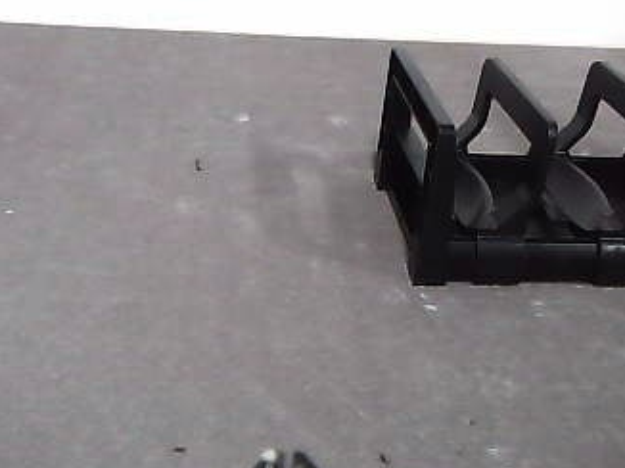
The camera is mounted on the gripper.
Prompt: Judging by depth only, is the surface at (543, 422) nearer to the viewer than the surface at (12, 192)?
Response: Yes

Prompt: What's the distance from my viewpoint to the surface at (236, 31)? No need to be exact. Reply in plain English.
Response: The depth is 784 mm.

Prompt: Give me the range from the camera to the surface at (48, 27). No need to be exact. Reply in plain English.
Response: Looks like 749 mm.

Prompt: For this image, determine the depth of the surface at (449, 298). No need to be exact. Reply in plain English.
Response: I'd estimate 410 mm.

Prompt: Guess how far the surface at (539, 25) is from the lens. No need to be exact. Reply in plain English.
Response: I'd say 818 mm.

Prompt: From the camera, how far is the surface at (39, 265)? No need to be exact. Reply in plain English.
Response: Its depth is about 407 mm.

